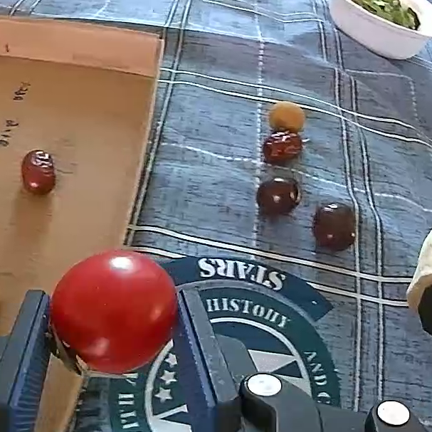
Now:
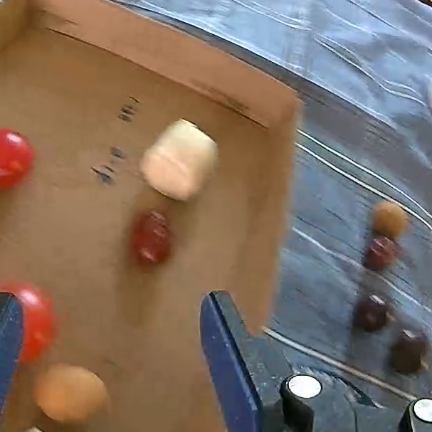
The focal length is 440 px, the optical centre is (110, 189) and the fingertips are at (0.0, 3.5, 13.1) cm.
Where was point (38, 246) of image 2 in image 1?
out of view
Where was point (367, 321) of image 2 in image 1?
[273, 203]
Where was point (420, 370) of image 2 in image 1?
[352, 244]
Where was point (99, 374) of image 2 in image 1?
out of view
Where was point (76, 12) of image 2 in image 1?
out of view
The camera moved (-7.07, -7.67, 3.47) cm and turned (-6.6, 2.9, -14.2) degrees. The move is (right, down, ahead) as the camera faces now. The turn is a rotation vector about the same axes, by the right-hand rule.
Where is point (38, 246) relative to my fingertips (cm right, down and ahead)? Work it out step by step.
In image 1: out of view, so can't triangulate
Estimated depth ≈ 21.7 cm
Right of the camera = (x - centre x) * depth / focal length = (38 - 110) * 21.7 / 440 = -3.6 cm
Down from the camera = (y - centre y) * depth / focal length = (246 - 189) * 21.7 / 440 = 2.8 cm
From the fingertips = (right, down, depth) - fingertips = (-3.6, 2.8, 21.7) - (0.0, 3.5, 13.1) = (-3.6, -0.7, 8.6) cm
If I closed now, would that point be between the fingertips? no
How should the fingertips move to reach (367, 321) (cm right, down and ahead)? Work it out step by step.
In image 1: (273, 203)
Lens distortion: too large to triangulate
Estimated depth ≈ 21.8 cm
Right of the camera ≈ 15.1 cm
Down from the camera ≈ 7.8 cm
From the fingertips = (right, down, depth) - fingertips = (15.1, 7.8, 21.8) - (0.0, 3.5, 13.1) = (15.1, 4.3, 8.7) cm
If I closed now, would that point be between the fingertips? no
